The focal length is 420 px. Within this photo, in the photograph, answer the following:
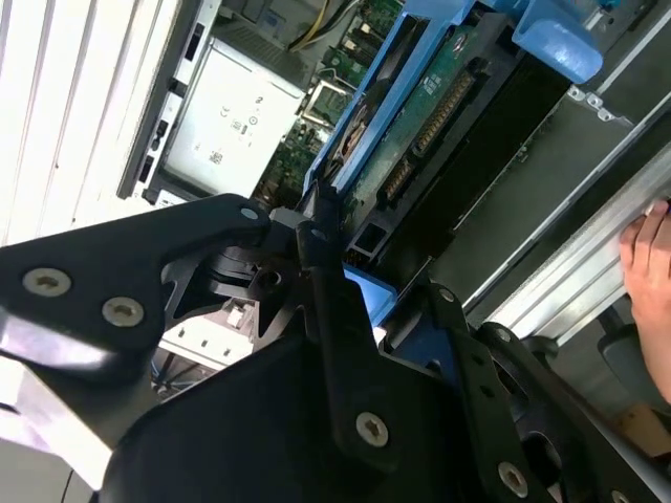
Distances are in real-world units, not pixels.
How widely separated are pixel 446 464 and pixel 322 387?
1.01 inches

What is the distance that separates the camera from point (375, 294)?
12.9 centimetres

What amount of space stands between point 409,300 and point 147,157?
29.0cm

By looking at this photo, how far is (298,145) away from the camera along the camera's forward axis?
48.6 centimetres

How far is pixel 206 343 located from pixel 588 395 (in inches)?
79.44

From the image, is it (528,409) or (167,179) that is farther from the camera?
(167,179)

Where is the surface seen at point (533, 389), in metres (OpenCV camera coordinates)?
(0.050, 0.035, 0.103)

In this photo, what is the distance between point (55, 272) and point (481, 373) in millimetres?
84

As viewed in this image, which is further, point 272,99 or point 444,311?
point 272,99

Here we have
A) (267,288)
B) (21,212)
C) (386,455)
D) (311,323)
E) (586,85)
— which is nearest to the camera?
(386,455)

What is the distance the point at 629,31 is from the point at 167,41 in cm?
43.6

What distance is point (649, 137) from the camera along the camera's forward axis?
318mm

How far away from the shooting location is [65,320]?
6.2 cm

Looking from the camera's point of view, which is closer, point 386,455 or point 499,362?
point 386,455

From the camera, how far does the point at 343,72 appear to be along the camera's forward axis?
441 millimetres

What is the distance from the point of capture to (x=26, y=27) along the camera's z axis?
0.445 meters

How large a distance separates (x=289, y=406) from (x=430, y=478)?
26 mm

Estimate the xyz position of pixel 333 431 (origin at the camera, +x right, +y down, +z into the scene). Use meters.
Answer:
(0.000, 0.027, 0.062)

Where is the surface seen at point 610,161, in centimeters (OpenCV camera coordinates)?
(22.3, -7.1, 33.2)

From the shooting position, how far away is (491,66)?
0.107m

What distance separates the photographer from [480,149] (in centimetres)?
11.6

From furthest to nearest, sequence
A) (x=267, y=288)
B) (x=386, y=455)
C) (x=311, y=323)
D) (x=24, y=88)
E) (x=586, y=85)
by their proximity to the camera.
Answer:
(x=24, y=88), (x=586, y=85), (x=267, y=288), (x=311, y=323), (x=386, y=455)

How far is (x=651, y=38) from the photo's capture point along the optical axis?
0.983 feet
